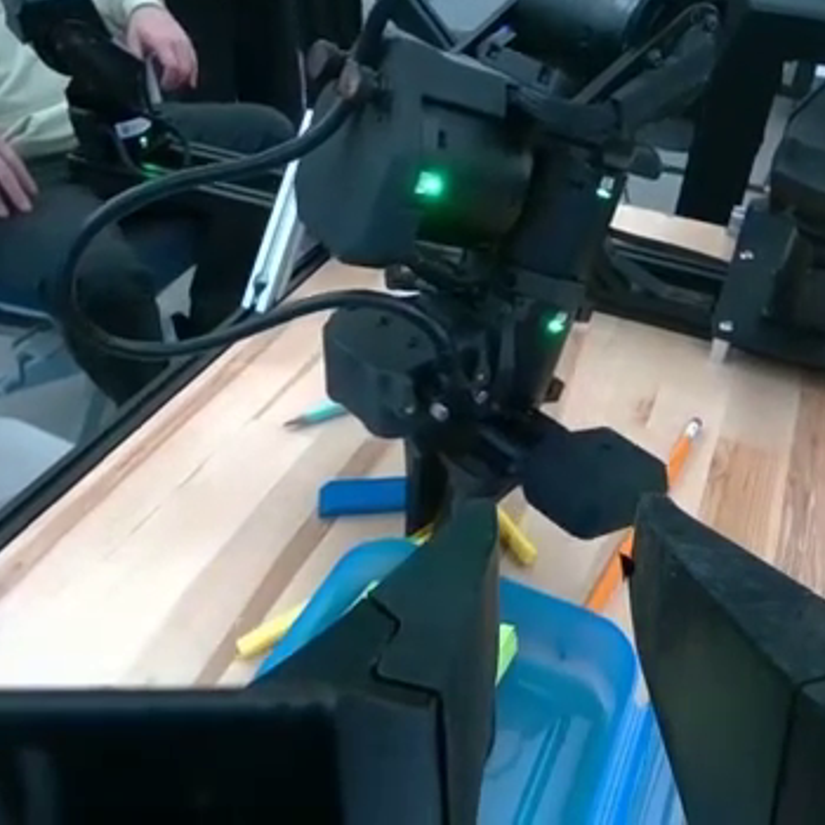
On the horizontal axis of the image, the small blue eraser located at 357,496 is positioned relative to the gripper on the left.
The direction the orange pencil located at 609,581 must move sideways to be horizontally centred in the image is left.
